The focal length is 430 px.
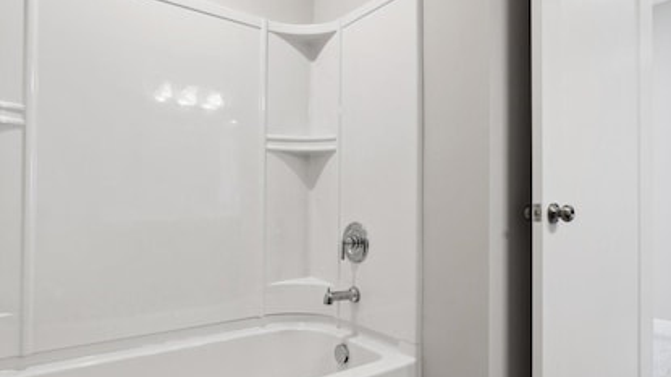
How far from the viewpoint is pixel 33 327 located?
1.51 m

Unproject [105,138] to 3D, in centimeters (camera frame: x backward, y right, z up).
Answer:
(-169, -88, 19)

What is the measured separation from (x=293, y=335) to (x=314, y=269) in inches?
13.7

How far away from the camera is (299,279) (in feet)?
7.12

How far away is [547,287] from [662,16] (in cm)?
297

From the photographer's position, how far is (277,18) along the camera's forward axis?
7.31 feet

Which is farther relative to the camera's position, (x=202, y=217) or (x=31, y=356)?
(x=202, y=217)

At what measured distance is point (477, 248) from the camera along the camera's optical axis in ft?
4.68

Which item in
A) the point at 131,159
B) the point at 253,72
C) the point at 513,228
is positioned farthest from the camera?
the point at 253,72

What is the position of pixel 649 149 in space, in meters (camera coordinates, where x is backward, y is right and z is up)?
(-1.75, 1.31, 0.16)

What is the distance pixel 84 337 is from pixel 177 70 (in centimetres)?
112

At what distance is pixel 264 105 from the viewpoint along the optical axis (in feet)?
6.85

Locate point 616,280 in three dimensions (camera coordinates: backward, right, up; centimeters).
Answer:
(-159, 108, -35)

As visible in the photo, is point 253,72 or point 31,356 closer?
point 31,356

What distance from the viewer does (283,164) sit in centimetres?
215

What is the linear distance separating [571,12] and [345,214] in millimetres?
1192

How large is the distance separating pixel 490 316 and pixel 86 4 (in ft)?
6.08

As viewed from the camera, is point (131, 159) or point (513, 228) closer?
point (513, 228)

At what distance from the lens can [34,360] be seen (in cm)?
151

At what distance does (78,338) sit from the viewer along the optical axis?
5.24ft

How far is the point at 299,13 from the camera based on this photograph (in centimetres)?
230

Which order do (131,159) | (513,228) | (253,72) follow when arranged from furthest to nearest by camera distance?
1. (253,72)
2. (131,159)
3. (513,228)

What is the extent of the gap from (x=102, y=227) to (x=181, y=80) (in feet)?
2.26
